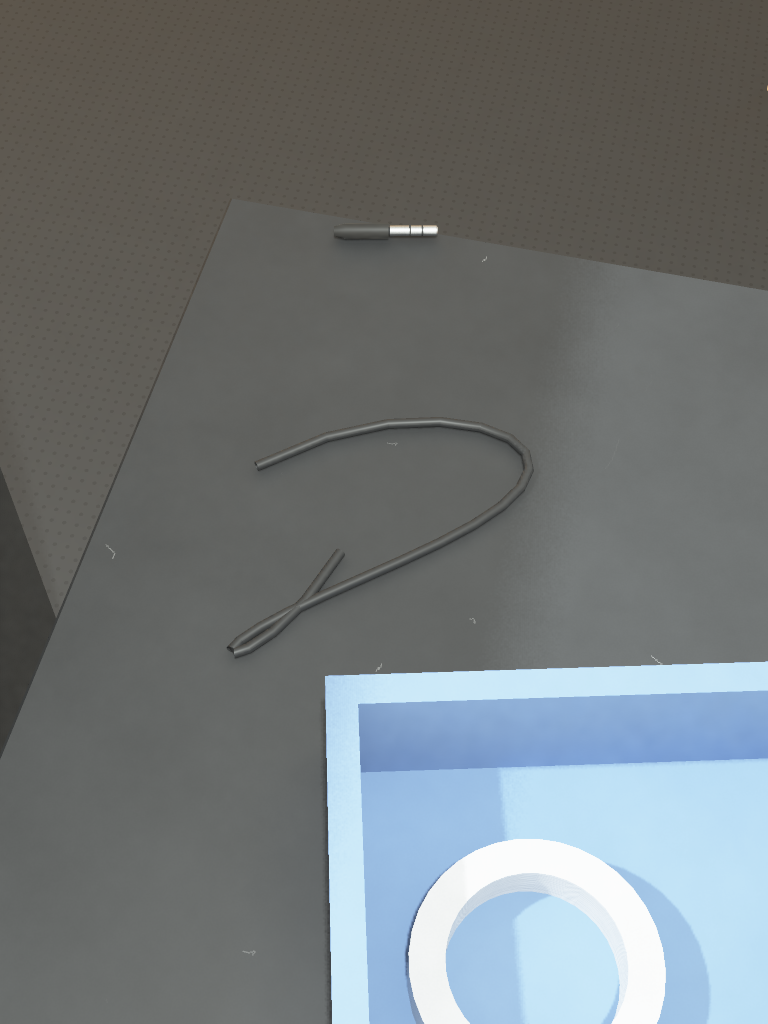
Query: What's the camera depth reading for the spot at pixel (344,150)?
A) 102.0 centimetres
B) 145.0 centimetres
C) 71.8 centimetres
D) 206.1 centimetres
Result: D)
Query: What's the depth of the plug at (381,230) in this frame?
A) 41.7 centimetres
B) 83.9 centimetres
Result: B)
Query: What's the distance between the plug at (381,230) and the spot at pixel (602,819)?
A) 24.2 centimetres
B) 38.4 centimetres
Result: B)
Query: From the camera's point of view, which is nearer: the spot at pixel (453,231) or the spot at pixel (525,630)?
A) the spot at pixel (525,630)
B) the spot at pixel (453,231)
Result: A)
